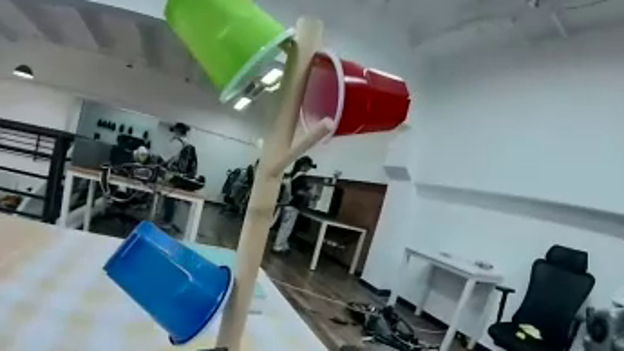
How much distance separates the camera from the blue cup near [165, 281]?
175 mm
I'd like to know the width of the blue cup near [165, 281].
54 mm
